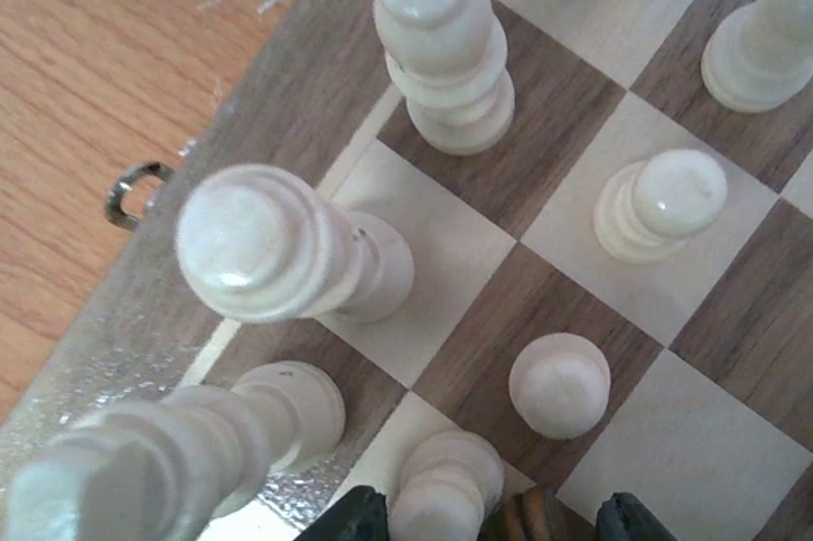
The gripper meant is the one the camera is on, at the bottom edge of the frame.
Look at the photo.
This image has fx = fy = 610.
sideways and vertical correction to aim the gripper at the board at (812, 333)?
right 5 cm, up 2 cm
